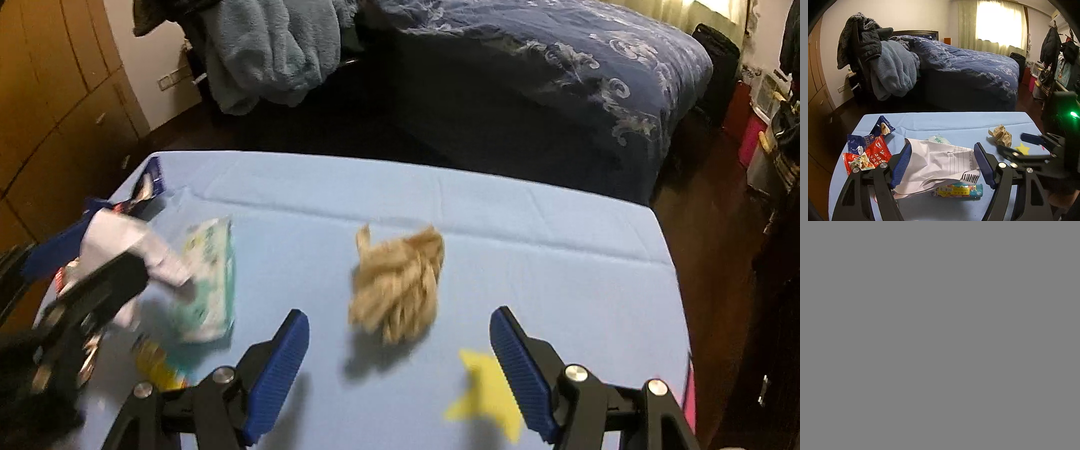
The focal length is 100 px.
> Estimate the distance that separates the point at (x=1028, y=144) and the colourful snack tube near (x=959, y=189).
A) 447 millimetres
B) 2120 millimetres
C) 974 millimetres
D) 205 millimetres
D) 205 millimetres
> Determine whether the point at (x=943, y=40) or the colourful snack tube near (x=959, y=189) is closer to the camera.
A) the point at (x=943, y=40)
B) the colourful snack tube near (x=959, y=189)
B) the colourful snack tube near (x=959, y=189)
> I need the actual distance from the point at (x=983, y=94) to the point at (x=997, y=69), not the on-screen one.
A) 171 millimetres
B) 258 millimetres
A) 171 millimetres
